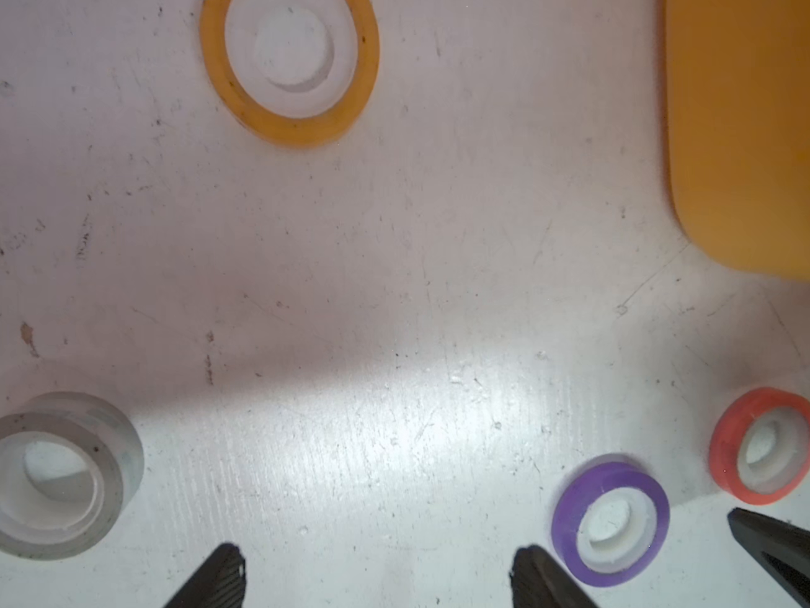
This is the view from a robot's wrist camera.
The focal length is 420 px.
Input: Would shifting the gripper slightly leftward, as seen by the camera, bring it nearer to the red tape roll at pixel column 768, row 413?
A: yes B: no
Output: B
Input: A speaker who always confuses left and right asks for 'the left one' of the red tape roll at pixel column 768, row 413 and the purple roll at pixel column 611, row 517 in this picture. Which do they actually want, the purple roll at pixel column 611, row 517 or the red tape roll at pixel column 768, row 413?
A: the purple roll B: the red tape roll
Output: B
Input: If the gripper ignored the item closer to the image's bottom edge, which of the red tape roll at pixel column 768, row 413 or the purple roll at pixel column 611, row 517 would it pick?
A: the purple roll B: the red tape roll
Output: B
Input: Moving your eyes upward from the bottom of the picture, which do you hit first: the purple roll at pixel column 611, row 517 or the red tape roll at pixel column 768, row 413?
A: the purple roll B: the red tape roll
Output: A
